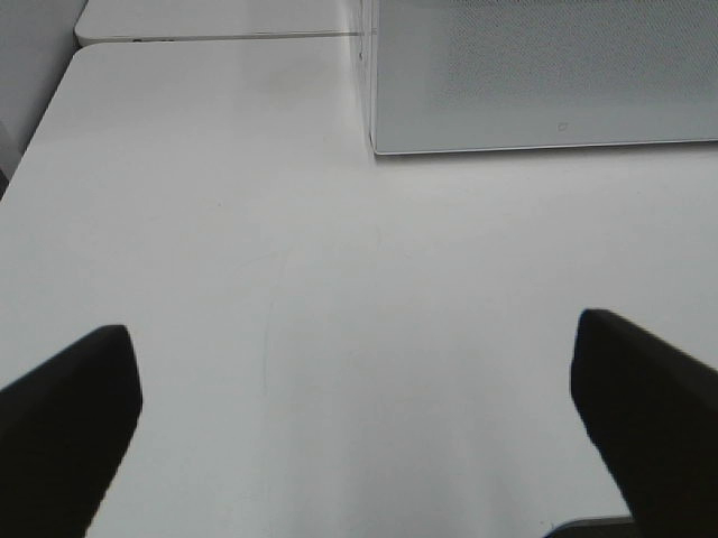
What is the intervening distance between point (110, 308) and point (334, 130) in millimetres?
277

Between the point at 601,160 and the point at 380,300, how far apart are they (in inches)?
10.72

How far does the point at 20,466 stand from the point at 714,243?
0.524 m

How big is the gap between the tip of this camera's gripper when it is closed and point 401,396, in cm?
27.4

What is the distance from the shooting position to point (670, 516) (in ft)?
0.301

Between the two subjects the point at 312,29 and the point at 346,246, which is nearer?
the point at 346,246

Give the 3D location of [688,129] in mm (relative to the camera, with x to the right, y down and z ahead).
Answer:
(313, -109, 529)

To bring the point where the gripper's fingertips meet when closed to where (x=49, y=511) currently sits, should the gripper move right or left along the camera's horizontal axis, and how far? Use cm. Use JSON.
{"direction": "left", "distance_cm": 4.9}

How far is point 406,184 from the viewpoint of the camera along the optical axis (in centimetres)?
52.1

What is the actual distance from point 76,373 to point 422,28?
400mm

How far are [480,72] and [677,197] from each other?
21.5cm

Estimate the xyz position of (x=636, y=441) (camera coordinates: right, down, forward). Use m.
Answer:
(0.050, 0.036, 0.101)

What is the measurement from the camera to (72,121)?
0.587m

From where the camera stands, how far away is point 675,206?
1.636 feet

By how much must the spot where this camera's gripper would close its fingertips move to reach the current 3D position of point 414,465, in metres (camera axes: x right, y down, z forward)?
(0.036, 0.108, 0.231)

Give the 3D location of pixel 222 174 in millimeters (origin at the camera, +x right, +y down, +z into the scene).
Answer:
(-129, -67, 533)

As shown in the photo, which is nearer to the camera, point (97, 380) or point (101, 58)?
point (97, 380)

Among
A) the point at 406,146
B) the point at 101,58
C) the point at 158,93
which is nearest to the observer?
the point at 406,146

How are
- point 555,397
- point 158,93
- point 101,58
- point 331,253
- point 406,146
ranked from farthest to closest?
point 101,58
point 158,93
point 406,146
point 331,253
point 555,397

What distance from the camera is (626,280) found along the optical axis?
0.446 m

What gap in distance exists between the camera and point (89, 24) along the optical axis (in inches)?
28.31

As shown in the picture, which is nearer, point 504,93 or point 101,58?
point 504,93

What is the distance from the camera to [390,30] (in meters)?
0.430

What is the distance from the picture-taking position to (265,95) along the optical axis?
2.020 feet

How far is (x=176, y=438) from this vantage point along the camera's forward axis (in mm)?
364

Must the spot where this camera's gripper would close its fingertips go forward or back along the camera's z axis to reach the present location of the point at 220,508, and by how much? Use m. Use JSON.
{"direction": "forward", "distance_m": 0.215}
